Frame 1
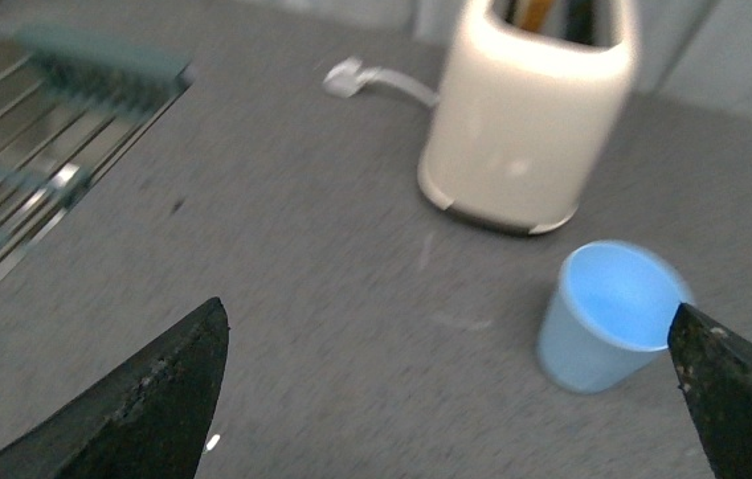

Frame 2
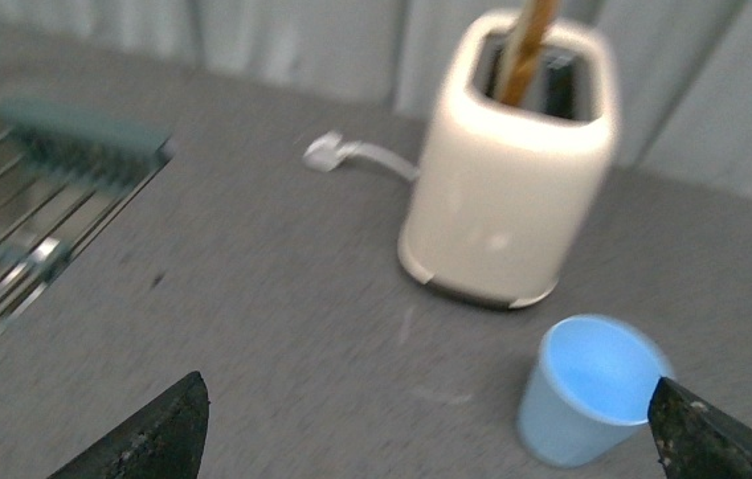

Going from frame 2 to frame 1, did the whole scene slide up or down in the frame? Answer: up
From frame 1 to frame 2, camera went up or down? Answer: up
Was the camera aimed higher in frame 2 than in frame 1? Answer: yes
